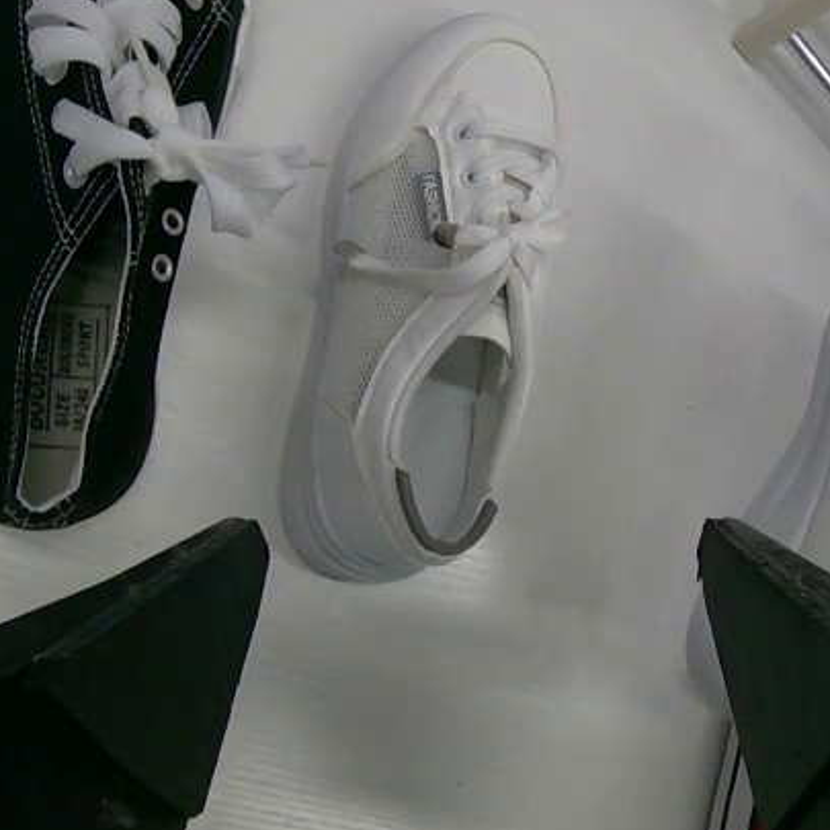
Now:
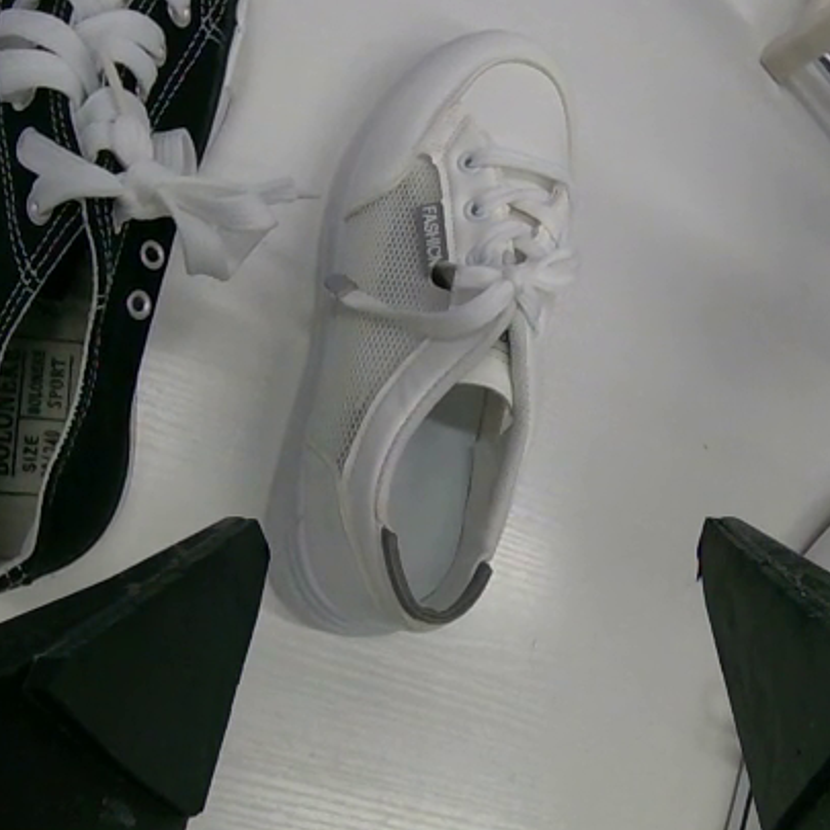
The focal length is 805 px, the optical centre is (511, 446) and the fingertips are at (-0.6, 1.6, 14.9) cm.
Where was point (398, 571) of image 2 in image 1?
[411, 507]
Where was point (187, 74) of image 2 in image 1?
[201, 54]
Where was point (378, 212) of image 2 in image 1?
[380, 182]
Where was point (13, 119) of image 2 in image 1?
[46, 93]
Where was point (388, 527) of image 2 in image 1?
[401, 467]
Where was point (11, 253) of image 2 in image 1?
[49, 215]
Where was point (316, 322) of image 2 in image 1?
[324, 288]
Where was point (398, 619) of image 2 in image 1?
[413, 553]
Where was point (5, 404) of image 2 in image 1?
[38, 364]
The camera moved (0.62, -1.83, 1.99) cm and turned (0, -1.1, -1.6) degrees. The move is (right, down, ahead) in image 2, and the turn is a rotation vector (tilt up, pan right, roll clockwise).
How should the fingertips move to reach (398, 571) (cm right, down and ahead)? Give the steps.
In image 1: (411, 507)
Lens distortion: small
Without the rotation = (411, 507) rotated by (0, 1.1, 1.6) degrees = (425, 504)
Parallax in y = 504 − 571 = -67 px
Pixels from centre = 504 − 446 = 58 px
Depth = (focal length × move down − pixels from centre × move ahead) ÷ parallax = (805 × (-1.83) − 58 × 1.99) ÷ (-67) = (-1473.15 − 115.42) ÷ (-67) = -1588.57 ÷ (-67) = 23.7 cm
Right of the camera = (x − centre x) × depth ÷ focal length = (398 − 511) × 23.7 ÷ 805 = -3.3 cm
Down from the camera = (y − centre y) × depth ÷ focal length = (571 − 446) × 23.7 ÷ 805 = 3.7 cm
From the fingertips = (right, down, depth) − fingertips = (-3.3, 3.7, 23.7) − (-0.6, 1.6, 14.9) = (-2.7, 2.1, 8.8) cm
Between the fingers? no
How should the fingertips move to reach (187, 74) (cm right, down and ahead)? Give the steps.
In image 1: (201, 54)
Lens distortion: small
Without the rotation = (201, 54) rotated by (0, 1.1, 1.6) degrees = (230, 49)
Parallax in x = 230 − 187 = 43 px
Pixels from centre = 230 − 511 = -281 px
Depth = (focal length × move right − pixels from centre × move ahead) ÷ parallax = (805 × 0.62 − (-281) × 1.99) ÷ 43 = (499.1 − (-559.19)) ÷ 43 = 1058.29 ÷ 43 = 24.6 cm
Right of the camera ≈ -10.1 cm
Down from the camera ≈ -11.5 cm
From the fingertips = (right, down, depth) − fingertips = (-10.1, -11.5, 24.6) − (-0.6, 1.6, 14.9) = (-9.5, -13.1, 9.7) cm
Between the fingers? no
